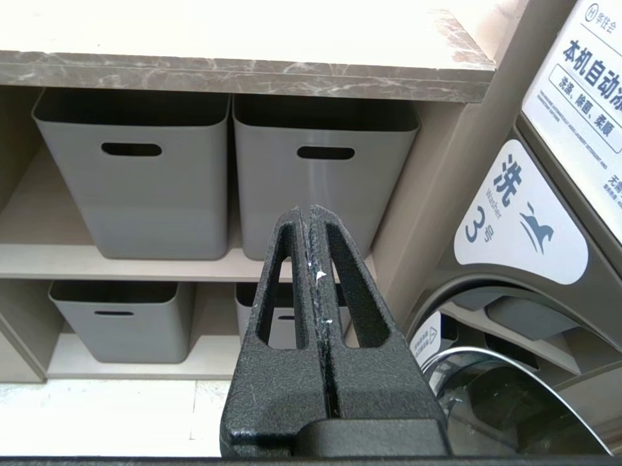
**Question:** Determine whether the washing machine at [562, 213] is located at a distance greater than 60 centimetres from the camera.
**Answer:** No.

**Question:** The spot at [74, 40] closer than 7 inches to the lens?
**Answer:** No.

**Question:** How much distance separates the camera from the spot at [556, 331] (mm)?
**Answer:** Around 622 millimetres.

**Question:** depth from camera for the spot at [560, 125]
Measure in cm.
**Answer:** Maybe 33.0 centimetres.

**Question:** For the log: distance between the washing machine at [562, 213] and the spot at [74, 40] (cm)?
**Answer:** About 45.4 centimetres, straight-line.

